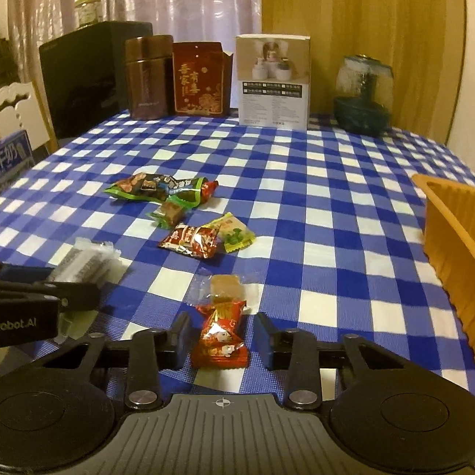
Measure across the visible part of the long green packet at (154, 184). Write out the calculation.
Real size ≈ 2.9 cm
Endpoints: (153, 202), (155, 174)
Apparent size = √((155 - 153)² + (202 - 174)²) = 28 px
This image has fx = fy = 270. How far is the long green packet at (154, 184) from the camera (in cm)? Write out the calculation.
Distance from the camera = focal length × real size / apparent size = 270 × 2.9 / 28 = 28.0 cm
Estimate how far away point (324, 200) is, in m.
0.28
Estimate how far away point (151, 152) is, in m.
0.38
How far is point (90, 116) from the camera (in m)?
0.72
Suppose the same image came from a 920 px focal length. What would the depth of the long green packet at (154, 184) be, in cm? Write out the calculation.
Distance from the camera = focal length × real size / apparent size = 920 × 2.9 / 28 = 95.3 cm
